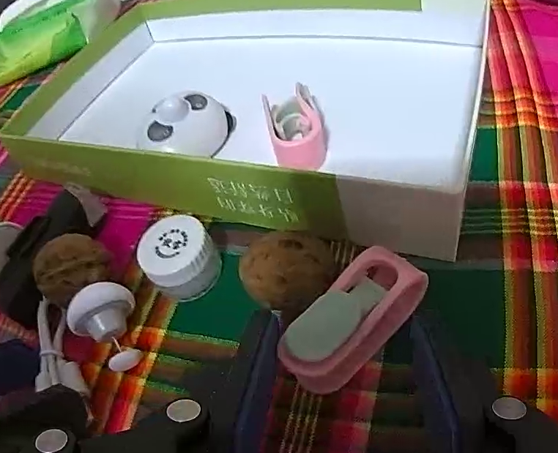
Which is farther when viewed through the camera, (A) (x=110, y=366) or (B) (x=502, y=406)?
(A) (x=110, y=366)

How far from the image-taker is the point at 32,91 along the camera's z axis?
336mm

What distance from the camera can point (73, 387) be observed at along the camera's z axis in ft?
0.455

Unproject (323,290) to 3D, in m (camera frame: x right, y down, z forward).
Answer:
(0.013, 0.019, 0.133)

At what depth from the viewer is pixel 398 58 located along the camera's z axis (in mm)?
225

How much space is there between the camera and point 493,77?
0.201 m

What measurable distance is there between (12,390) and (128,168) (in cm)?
10.3

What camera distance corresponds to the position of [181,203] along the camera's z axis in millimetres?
184

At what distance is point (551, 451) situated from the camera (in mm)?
59

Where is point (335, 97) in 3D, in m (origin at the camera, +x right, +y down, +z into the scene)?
(0.027, -0.064, 0.215)

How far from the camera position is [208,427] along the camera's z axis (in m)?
0.079

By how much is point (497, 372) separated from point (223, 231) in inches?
4.44

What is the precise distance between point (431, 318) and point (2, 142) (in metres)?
0.236

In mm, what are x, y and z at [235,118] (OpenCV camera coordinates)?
(-23, -54, 224)

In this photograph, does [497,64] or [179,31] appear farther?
[179,31]

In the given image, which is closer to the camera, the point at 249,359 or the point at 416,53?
the point at 249,359

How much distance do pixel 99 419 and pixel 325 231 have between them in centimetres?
10.5

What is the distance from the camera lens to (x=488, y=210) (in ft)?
0.499

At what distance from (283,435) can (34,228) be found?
0.448 ft

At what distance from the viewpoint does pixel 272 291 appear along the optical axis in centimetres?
13.2

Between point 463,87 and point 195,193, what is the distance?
13.6cm

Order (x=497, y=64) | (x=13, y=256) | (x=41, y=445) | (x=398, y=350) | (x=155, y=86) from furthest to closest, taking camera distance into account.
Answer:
(x=155, y=86)
(x=497, y=64)
(x=13, y=256)
(x=398, y=350)
(x=41, y=445)

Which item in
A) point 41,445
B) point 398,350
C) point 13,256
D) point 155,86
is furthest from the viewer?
point 155,86
